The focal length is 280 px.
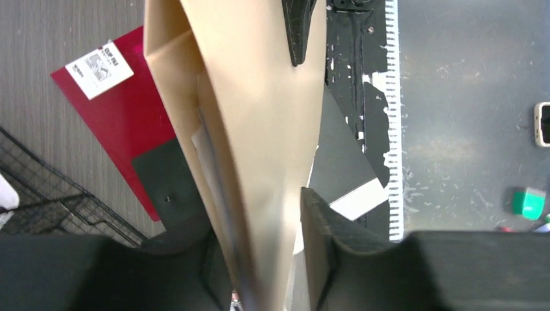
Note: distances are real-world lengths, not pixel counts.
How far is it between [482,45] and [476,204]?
28.6cm

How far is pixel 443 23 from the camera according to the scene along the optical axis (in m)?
0.488

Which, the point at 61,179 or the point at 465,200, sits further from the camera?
the point at 465,200

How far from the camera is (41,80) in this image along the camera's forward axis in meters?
0.387

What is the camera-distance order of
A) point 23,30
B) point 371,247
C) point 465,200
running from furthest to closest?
point 465,200 → point 23,30 → point 371,247

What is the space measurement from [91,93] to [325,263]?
1.398 feet

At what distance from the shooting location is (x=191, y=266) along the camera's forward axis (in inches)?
2.61

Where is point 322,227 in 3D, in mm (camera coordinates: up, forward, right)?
(-23, 90, 15)

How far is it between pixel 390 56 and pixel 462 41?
0.480ft

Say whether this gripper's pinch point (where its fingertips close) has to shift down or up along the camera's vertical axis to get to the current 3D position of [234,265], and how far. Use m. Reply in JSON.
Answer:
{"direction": "down", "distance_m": 0.018}

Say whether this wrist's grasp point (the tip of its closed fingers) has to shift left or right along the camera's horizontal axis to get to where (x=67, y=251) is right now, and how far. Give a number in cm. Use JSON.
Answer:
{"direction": "left", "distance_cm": 2.2}

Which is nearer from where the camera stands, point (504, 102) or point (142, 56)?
point (142, 56)

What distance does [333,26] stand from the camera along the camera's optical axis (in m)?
0.457

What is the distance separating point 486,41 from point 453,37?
6.6cm

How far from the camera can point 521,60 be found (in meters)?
0.510

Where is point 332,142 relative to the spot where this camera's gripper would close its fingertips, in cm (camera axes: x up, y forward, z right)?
(3.9, 29.1, 9.3)

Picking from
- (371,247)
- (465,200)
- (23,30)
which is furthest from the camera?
(465,200)

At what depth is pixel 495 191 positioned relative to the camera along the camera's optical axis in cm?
49.5

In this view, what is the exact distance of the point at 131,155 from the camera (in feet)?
1.317

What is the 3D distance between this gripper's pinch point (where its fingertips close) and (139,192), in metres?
0.320

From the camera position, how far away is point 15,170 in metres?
0.376

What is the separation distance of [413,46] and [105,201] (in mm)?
548

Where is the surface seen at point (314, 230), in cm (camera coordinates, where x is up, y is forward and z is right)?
(-2.8, 10.4, 1.5)

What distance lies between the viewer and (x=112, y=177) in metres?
0.399

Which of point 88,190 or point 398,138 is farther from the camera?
point 398,138

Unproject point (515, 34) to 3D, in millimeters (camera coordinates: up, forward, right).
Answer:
(224, 510, 441)
